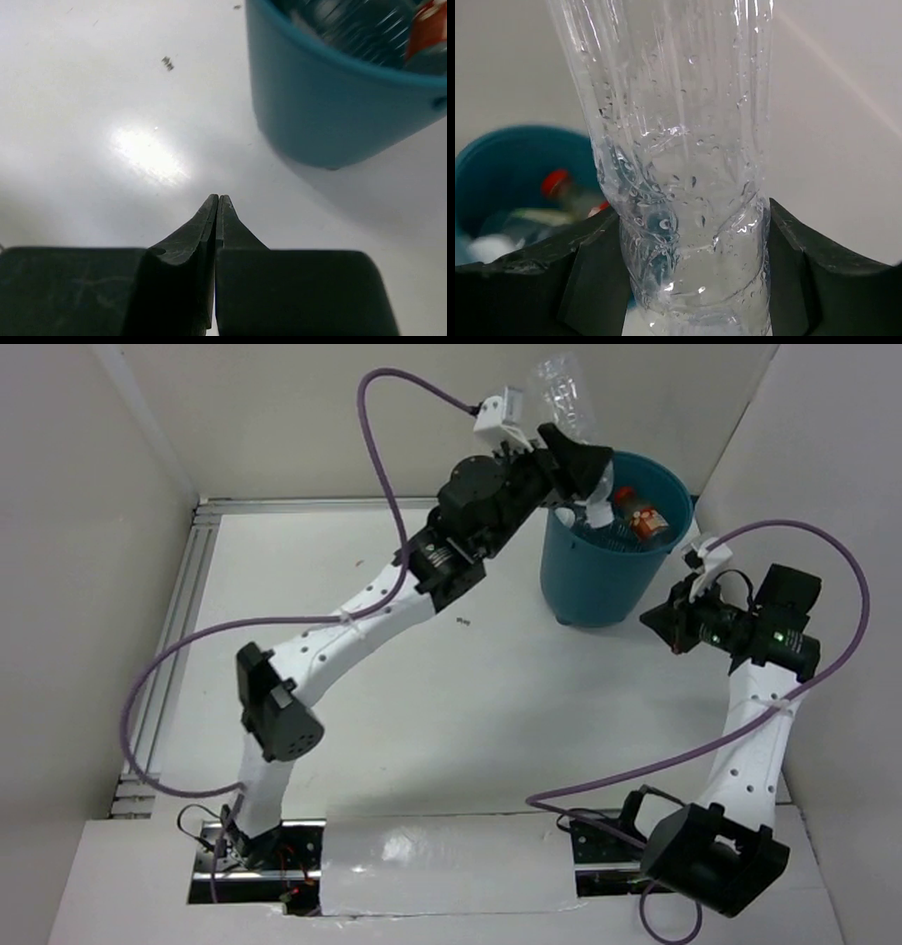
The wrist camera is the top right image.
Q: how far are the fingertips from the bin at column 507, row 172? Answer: 34.6 centimeters
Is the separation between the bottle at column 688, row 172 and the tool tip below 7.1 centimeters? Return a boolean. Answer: true
